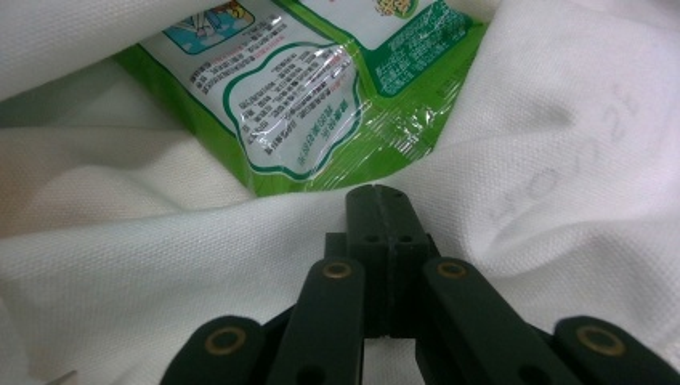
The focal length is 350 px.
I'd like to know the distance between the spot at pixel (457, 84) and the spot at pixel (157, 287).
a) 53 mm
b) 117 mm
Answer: b) 117 mm
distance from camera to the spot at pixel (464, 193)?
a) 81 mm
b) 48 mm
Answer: a) 81 mm
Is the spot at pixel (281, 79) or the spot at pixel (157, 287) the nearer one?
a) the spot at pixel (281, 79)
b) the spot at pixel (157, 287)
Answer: b) the spot at pixel (157, 287)
